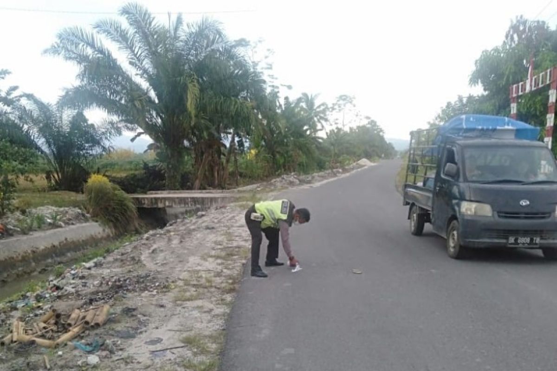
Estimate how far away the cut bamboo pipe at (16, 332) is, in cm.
532.0
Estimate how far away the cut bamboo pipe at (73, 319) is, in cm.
555.9
